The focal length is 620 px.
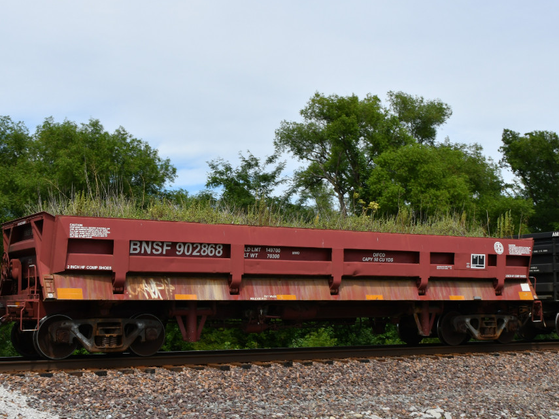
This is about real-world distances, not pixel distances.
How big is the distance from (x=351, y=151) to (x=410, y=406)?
41.8m

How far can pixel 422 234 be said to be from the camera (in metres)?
11.8

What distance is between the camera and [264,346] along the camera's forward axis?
1963cm

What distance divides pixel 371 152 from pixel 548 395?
39506 mm

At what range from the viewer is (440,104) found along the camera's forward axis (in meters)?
59.4

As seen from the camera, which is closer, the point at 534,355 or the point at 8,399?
the point at 8,399

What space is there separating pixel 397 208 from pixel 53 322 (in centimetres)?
2861

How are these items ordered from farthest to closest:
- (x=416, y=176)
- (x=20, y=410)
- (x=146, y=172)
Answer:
(x=416, y=176), (x=146, y=172), (x=20, y=410)

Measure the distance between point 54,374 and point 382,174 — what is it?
30685 mm

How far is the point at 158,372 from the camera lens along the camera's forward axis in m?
8.81

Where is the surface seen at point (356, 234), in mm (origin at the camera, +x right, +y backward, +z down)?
(1381, -11003, 456)

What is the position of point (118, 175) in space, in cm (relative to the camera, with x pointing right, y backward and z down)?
(-629, -2399, -133)

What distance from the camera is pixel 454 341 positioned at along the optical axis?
503 inches

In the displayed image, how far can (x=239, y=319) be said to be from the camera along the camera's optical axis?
37.5ft

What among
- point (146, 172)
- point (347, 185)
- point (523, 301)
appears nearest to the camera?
point (523, 301)

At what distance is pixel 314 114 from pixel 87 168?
100 feet

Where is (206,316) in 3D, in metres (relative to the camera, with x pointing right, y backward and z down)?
(-1.23, -10.34, 1.79)

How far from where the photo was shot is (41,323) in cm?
908

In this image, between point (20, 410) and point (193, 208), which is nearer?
point (20, 410)

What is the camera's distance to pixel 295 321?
1145 centimetres

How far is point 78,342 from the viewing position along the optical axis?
30.9 feet

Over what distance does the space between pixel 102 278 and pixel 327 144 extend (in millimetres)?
42482

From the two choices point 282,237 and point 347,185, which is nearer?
point 282,237
